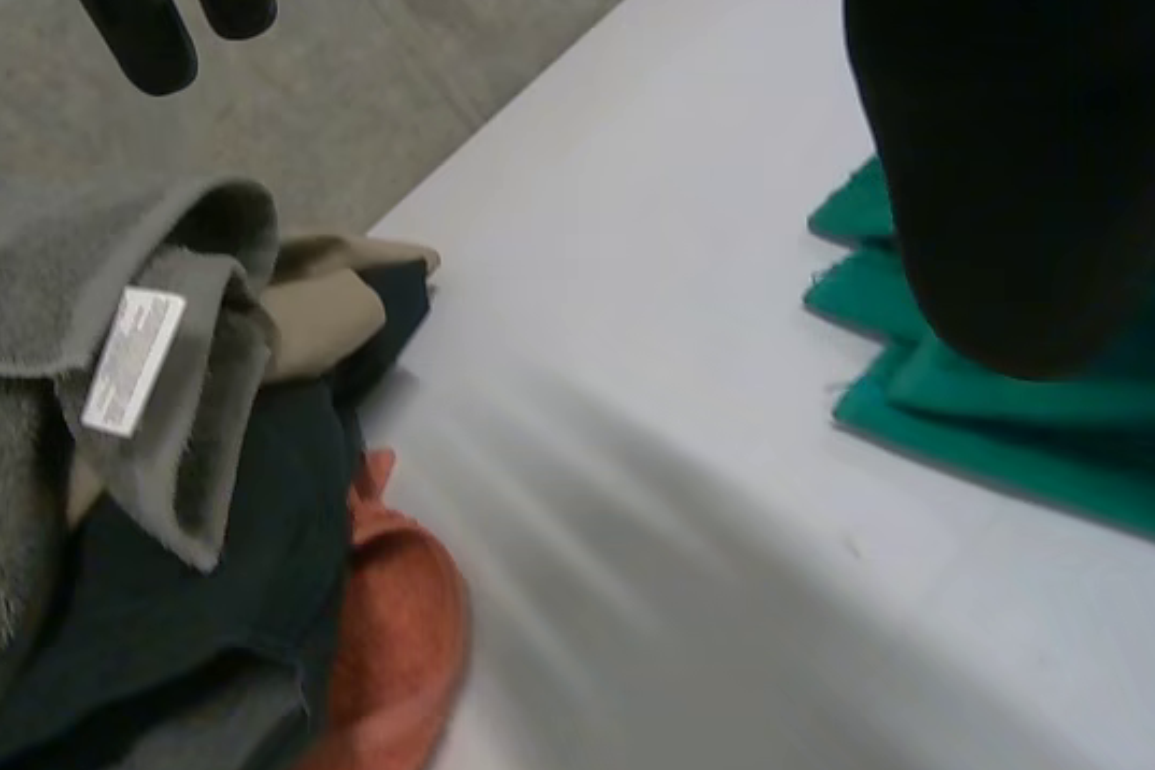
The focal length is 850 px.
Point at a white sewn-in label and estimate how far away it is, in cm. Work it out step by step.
Position in the image: (151, 312)
Endpoints: (108, 431), (157, 291)
Size in pixels = √((157 − 108)² + (431 − 291)²) = 148 px
Actual size ≈ 4.5 cm
Distance = focal length × actual size ÷ size in pixels = 850 × 4.5 ÷ 148 = 25.8 cm
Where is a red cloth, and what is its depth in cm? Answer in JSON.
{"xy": [405, 622], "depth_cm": 27.9}
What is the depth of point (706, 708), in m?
0.211
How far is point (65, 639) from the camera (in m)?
0.258
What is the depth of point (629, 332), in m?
0.351
